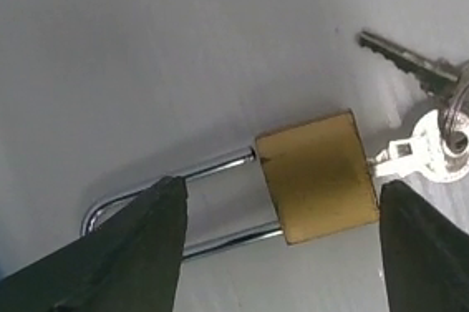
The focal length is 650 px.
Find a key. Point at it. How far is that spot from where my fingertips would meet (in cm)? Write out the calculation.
Where the fingertips would meet: at (279, 191), depth ≈ 14.9 cm
Key: at (426, 155), depth ≈ 17.2 cm
Ahead = object depth - fingertip depth = 17.2 - 14.9 = 2.3 cm
Right of the fingertips ≈ 3.9 cm
Down from the fingertips ≈ -0.7 cm
Straight-line distance = √(ahead² + right² + down²) = √(2.3² + 3.9² + (-0.7)²) = 4.6 cm
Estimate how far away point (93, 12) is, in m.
0.167
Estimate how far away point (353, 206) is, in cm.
16.5
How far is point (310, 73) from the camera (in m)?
0.170
